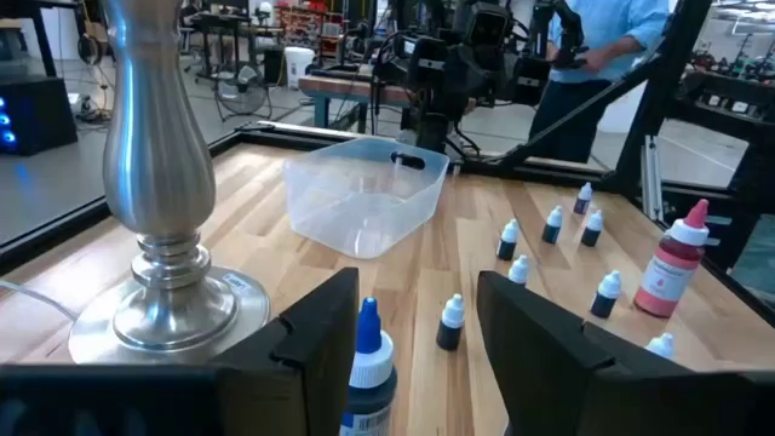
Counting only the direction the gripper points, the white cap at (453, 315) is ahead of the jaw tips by 17.2 cm.
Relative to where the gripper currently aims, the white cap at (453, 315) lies 3.9 cm right and 12.1 cm down.
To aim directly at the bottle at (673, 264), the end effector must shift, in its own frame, down.
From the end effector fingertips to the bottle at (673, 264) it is 37.2 cm.
